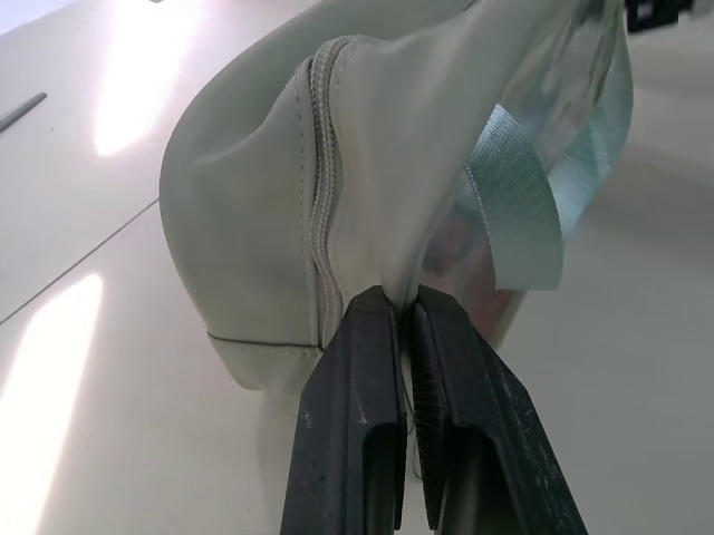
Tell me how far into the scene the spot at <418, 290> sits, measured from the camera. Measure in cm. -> approx. 9.1 centimetres
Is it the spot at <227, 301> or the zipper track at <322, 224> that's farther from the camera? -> the spot at <227, 301>
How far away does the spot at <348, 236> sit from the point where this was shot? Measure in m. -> approx. 0.111 metres
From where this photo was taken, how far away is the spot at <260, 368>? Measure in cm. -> approx. 15.8 centimetres
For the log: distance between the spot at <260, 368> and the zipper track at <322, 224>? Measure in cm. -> approx. 6.9 centimetres
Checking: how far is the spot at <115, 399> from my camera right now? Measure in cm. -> approx. 21.5 centimetres
